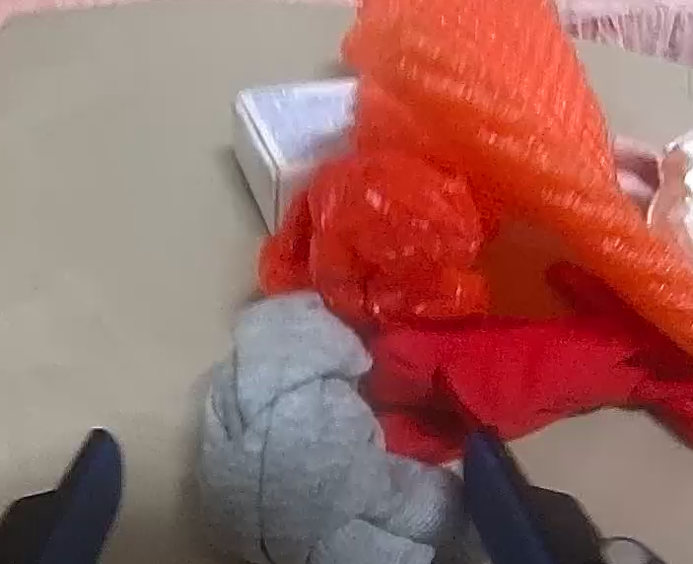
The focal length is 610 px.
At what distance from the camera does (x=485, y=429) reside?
11.4 centimetres

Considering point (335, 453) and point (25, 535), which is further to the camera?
point (335, 453)

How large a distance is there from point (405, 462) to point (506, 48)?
6.88 inches

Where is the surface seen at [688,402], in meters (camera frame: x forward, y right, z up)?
(0.159, 0.104, -0.036)

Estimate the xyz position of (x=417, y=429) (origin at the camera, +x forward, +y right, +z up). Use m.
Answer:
(0.137, 0.017, -0.034)

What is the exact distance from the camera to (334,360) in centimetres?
12.2

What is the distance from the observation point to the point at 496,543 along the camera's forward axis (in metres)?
0.096

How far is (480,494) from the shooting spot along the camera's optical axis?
10.7 cm

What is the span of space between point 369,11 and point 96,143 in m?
0.131

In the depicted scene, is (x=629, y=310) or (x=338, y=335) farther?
(x=629, y=310)

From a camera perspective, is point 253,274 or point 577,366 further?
point 253,274

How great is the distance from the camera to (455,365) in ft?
0.429

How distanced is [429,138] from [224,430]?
0.069m

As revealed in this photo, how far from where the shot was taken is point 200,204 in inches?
8.46

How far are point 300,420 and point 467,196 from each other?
0.177ft

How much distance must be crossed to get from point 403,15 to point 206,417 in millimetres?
190

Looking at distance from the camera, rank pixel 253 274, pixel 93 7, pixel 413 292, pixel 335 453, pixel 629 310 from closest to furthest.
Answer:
pixel 335 453, pixel 413 292, pixel 629 310, pixel 253 274, pixel 93 7

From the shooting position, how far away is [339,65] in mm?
312

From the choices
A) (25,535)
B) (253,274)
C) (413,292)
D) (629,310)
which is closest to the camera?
(25,535)

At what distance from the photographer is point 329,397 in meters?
0.115

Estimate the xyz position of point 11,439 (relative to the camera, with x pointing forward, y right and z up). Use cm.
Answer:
(13.9, -8.8, -4.2)

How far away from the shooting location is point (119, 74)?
11.38 inches

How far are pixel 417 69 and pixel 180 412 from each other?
10.4cm
